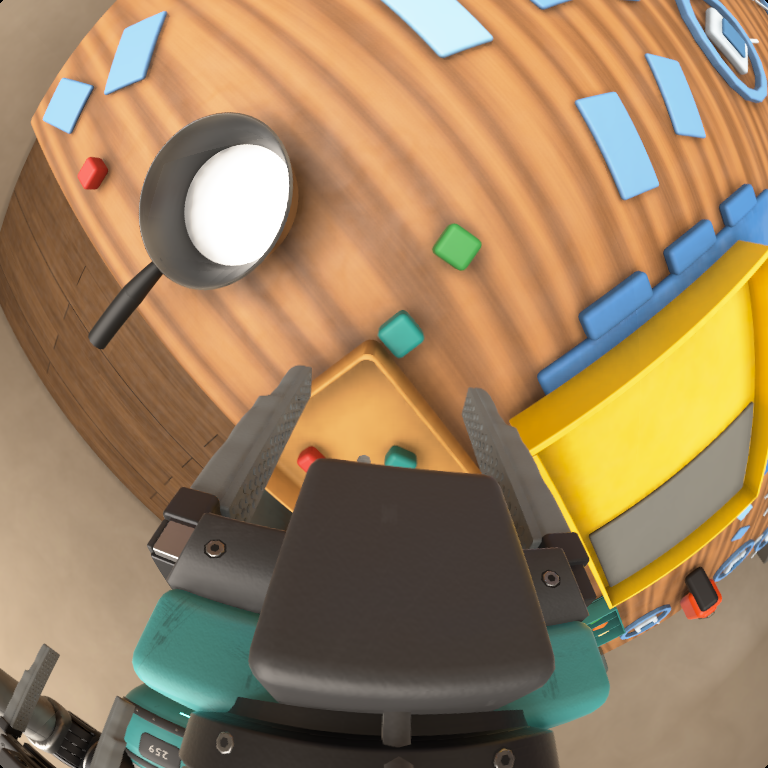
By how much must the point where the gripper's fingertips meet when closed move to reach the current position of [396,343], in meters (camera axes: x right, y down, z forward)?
(0.008, -0.036, 0.092)

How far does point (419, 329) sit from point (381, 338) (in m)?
0.032

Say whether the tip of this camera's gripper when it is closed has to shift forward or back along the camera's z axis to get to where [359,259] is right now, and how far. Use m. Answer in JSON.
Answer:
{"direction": "forward", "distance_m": 0.088}

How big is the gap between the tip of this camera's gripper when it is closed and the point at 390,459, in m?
0.154

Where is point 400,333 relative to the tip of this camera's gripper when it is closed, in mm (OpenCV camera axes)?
(11, -44, 89)

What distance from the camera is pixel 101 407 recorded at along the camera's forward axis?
123.5 centimetres

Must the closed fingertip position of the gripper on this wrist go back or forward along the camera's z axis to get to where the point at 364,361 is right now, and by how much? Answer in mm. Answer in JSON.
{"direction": "forward", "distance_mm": 119}

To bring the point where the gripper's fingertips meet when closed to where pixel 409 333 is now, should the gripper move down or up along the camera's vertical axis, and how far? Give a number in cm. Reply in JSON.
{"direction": "up", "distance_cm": 4.4}

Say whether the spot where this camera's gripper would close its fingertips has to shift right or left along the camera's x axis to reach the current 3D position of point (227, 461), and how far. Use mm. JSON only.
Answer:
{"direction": "left", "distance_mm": 50}

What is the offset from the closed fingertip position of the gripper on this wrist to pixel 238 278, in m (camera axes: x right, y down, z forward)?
(-0.108, -0.080, 0.042)

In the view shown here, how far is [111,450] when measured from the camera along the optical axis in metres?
1.353

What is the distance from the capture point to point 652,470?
12.40 inches

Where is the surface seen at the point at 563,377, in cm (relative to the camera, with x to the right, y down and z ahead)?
(17.0, -0.6, 27.7)

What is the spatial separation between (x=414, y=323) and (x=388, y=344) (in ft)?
0.089

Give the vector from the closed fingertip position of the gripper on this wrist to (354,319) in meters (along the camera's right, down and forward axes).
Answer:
(-0.028, -0.060, 0.110)

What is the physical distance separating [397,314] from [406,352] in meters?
0.032

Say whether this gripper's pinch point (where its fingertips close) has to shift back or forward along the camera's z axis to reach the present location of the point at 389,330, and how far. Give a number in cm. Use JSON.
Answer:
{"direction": "forward", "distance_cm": 8.8}

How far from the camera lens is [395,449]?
0.312 metres

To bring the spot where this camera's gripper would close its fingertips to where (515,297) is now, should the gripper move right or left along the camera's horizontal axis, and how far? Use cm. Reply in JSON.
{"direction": "right", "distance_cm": 11.3}

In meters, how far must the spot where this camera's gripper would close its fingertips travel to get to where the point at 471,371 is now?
0.149
